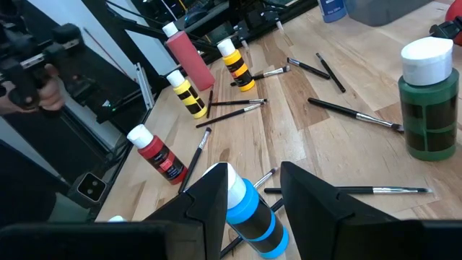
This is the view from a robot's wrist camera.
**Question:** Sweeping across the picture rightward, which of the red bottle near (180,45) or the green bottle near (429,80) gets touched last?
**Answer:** The green bottle

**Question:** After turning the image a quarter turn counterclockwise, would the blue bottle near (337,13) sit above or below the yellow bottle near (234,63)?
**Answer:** Above

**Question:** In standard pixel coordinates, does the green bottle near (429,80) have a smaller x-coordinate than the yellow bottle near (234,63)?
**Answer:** No

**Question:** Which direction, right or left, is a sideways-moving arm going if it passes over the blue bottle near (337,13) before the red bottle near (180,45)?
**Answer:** Left

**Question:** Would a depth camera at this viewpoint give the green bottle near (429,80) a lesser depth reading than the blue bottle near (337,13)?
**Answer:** Yes

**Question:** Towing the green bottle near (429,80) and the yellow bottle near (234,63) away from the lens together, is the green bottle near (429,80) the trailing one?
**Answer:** Yes

